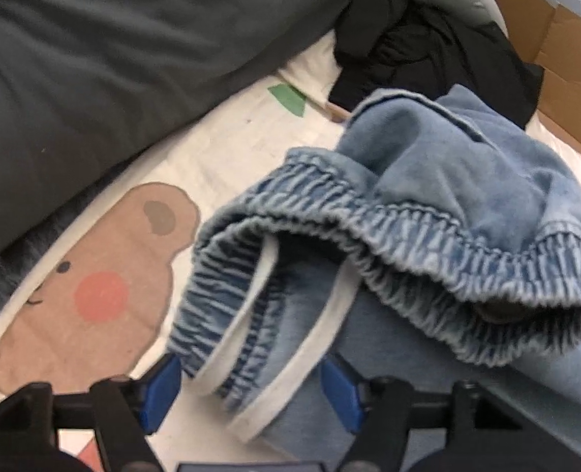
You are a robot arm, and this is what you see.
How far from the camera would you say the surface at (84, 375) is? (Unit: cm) 19 centimetres
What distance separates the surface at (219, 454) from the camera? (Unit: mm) 177 millimetres
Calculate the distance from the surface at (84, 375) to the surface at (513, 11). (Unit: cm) 82 centimetres
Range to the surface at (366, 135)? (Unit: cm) 19 centimetres
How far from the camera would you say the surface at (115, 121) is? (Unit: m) 0.25 metres
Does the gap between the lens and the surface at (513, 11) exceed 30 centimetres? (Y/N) Y
